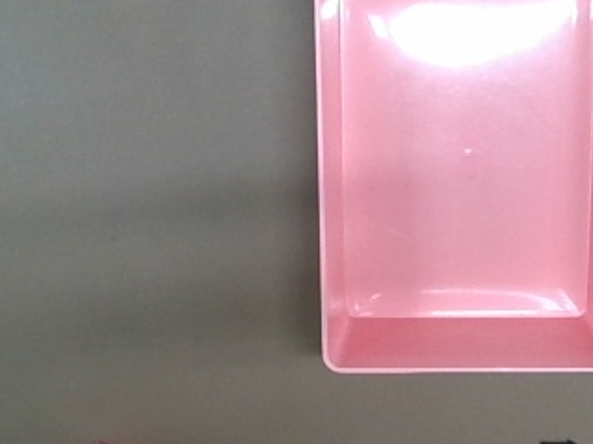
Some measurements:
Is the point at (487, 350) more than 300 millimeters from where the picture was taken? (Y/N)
Y
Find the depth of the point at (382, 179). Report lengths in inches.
about 25.1 inches
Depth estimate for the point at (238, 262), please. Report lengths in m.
about 0.676 meters
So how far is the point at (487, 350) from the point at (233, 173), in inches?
about 10.7 inches
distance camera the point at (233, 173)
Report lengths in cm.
about 65.9 centimeters
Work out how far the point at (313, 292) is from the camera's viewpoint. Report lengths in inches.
about 26.5 inches
